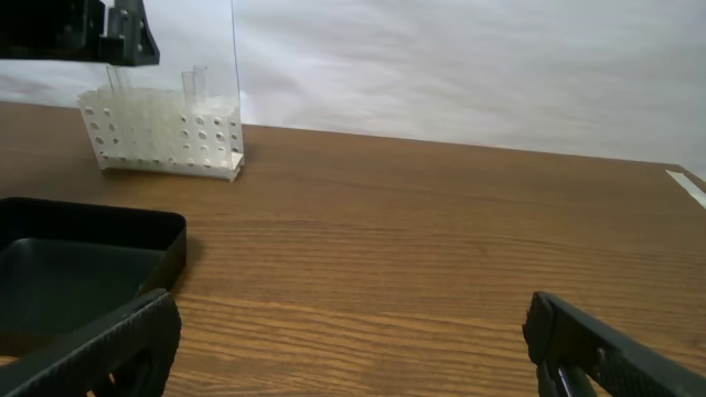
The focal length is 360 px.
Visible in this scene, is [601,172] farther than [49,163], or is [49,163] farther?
[601,172]

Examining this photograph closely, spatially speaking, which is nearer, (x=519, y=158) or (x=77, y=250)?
(x=77, y=250)

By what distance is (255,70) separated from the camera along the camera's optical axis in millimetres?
579

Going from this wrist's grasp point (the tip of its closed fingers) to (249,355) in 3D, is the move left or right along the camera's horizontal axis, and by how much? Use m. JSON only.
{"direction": "left", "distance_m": 0.076}

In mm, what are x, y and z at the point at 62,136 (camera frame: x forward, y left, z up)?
(535, 432, 98)

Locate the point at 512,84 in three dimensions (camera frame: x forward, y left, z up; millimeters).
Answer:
(579, -260, 190)

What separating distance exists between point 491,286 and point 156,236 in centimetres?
32.4

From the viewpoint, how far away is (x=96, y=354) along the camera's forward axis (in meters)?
0.071

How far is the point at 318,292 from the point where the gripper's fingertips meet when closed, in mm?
233

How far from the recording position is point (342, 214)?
43.0 centimetres

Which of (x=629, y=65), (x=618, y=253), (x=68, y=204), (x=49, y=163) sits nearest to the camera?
(x=68, y=204)

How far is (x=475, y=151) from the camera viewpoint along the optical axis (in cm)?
61.6

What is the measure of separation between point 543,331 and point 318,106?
1.848ft

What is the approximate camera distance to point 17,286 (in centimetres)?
30.0

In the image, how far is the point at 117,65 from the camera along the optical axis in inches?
12.25

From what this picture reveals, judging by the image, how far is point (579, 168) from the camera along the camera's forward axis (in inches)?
23.50

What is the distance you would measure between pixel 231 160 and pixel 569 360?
0.429 m

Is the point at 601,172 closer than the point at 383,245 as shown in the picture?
No

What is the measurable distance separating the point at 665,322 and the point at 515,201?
20.6 cm

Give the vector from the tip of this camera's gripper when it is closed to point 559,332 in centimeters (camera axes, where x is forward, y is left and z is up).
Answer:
(-1.6, -4.8, 0.0)

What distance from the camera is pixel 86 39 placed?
288 millimetres

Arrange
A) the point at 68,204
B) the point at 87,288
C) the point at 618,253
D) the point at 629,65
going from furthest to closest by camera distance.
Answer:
the point at 629,65 → the point at 618,253 → the point at 68,204 → the point at 87,288

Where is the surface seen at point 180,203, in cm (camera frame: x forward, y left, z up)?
(41.8, 19.8, -0.2)

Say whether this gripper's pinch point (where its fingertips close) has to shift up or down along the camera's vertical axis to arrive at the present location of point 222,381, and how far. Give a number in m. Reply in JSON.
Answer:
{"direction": "down", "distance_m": 0.094}

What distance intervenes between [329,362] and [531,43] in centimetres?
53.8

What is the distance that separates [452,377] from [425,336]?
3.7 centimetres

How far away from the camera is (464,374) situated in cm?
27.0
